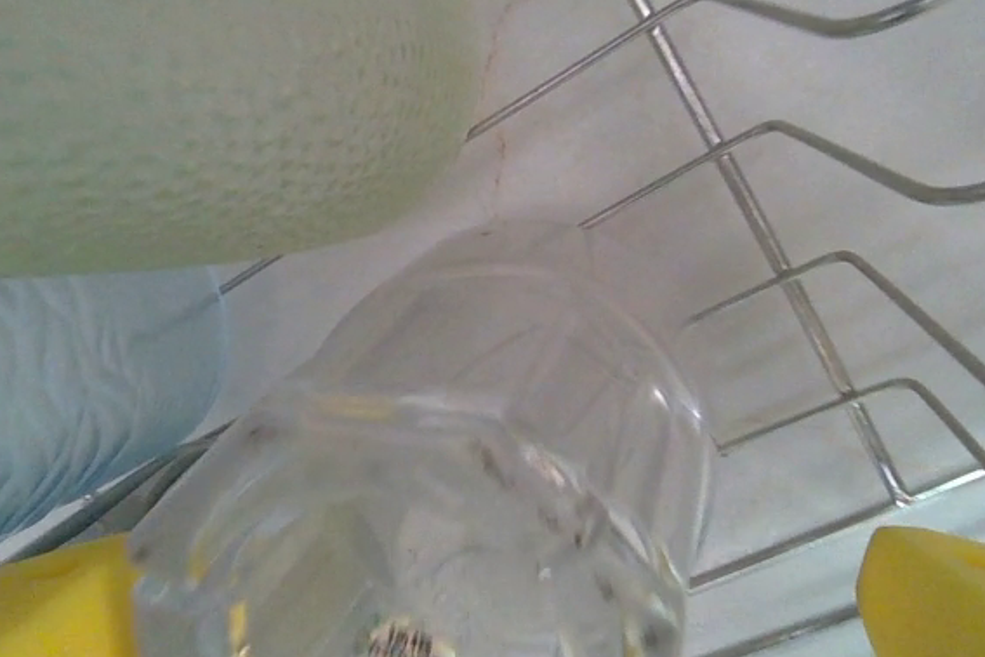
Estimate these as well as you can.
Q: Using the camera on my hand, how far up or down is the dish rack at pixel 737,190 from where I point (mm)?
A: up 27
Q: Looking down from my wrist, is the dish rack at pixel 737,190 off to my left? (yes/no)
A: No
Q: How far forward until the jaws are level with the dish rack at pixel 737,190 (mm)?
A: 93
